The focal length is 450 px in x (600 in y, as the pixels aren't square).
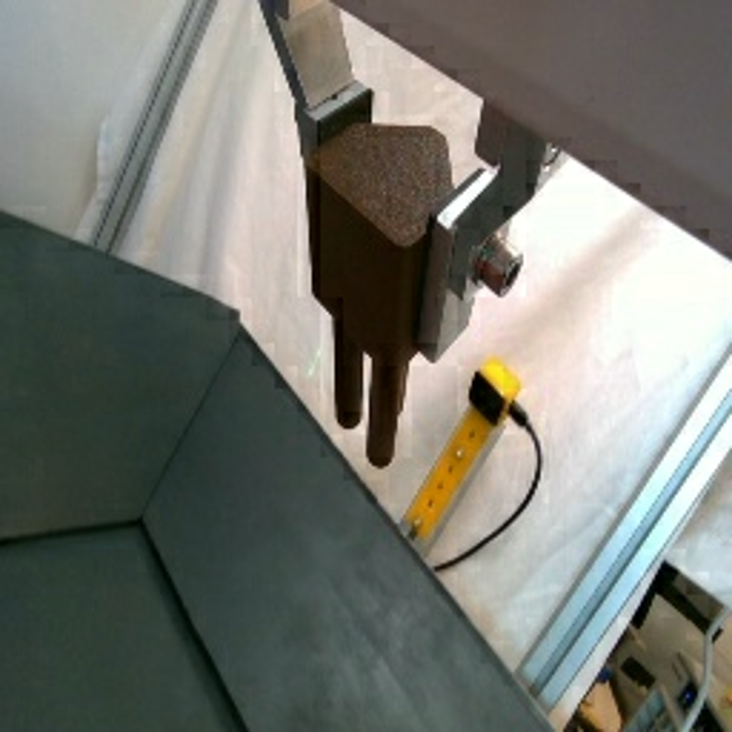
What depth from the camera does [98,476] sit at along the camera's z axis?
1.433 feet

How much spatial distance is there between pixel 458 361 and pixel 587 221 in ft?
0.657

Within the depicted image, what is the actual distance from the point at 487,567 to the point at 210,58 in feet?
2.639

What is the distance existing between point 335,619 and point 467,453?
200mm

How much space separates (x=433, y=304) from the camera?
0.118 metres

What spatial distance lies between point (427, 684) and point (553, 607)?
171 millimetres

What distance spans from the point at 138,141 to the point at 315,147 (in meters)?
0.877

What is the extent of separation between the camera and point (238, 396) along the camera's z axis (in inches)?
21.99

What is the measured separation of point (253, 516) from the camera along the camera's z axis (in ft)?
1.577

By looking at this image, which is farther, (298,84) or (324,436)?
(324,436)

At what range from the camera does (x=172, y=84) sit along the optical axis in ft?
2.742

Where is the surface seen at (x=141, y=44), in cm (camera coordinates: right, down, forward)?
(-40.7, -45.9, 83.4)

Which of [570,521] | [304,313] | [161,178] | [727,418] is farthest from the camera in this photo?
[161,178]

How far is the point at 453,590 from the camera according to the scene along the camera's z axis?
0.545 m

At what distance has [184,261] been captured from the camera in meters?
0.815

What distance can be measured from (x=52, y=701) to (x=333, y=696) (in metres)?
0.217

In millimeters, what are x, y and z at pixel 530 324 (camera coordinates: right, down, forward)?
(215, -41, 554)

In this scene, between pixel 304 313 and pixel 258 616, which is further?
pixel 304 313

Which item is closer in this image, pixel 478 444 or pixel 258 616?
pixel 258 616

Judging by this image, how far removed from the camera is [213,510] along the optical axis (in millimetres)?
481

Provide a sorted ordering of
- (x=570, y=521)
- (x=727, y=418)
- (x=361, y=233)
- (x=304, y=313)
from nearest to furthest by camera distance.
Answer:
(x=361, y=233), (x=727, y=418), (x=570, y=521), (x=304, y=313)

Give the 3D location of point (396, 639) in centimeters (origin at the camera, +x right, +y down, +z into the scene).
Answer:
(3.7, 19.5, 42.9)

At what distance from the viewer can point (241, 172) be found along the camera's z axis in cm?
77.4
